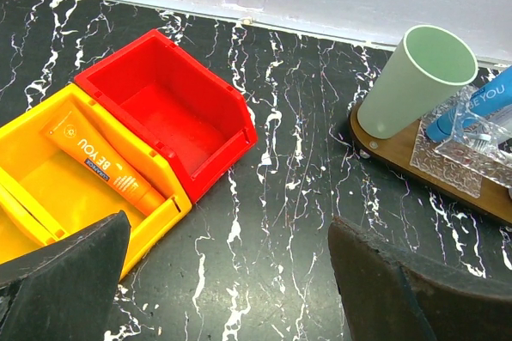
Q1. 20 centimetres forward along the gripper axis — would that still leave it short of the wooden tray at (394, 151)? (Y/N)
A1. Y

Q2. Which one's closer to my fingers, the blue tube at (493, 96) or the orange tube at (68, 130)?
A2. The orange tube

Q3. Looking at the image, how far left or right of the fingertips is the wooden tray? Round it.
A3. 22 centimetres to the right

